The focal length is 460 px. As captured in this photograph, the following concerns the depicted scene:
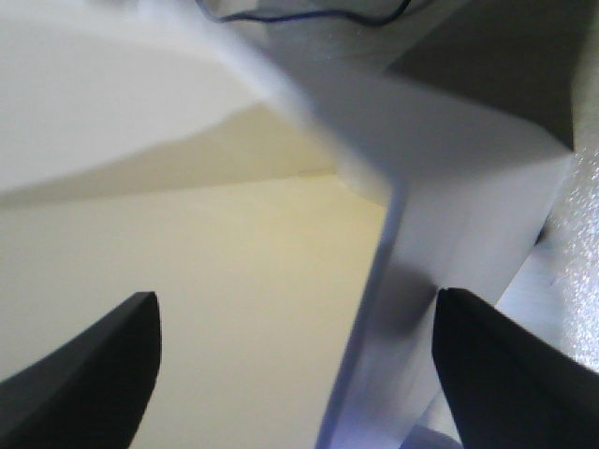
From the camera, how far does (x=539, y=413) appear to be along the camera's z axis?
76mm

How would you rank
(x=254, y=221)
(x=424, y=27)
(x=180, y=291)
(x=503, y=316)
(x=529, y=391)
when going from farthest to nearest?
1. (x=424, y=27)
2. (x=254, y=221)
3. (x=180, y=291)
4. (x=503, y=316)
5. (x=529, y=391)

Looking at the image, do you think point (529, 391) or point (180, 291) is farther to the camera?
point (180, 291)

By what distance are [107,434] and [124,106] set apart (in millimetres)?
304

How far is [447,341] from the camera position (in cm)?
11.4

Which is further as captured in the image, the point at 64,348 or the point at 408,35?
the point at 408,35

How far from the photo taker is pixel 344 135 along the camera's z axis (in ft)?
0.350

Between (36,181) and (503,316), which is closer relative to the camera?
(503,316)

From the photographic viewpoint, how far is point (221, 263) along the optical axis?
1.219 feet

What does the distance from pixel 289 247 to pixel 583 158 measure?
1.134 feet

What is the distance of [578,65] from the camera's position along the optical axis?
0.527 meters

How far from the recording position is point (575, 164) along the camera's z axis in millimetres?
523

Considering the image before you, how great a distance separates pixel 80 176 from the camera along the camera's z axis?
37.5 cm

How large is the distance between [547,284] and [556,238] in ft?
0.182

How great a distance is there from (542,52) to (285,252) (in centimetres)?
39.7

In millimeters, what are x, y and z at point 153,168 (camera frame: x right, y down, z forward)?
(-131, -36, 413)

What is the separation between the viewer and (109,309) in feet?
0.957

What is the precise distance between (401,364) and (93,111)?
299mm

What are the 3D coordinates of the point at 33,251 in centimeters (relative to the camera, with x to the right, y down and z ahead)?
(-18.9, 2.9, 33.0)

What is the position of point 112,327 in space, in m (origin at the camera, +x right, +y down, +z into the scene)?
(-0.040, 0.025, 0.098)

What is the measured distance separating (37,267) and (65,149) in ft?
0.310

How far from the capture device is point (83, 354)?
0.289ft

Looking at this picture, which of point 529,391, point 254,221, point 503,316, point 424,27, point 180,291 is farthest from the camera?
point 424,27
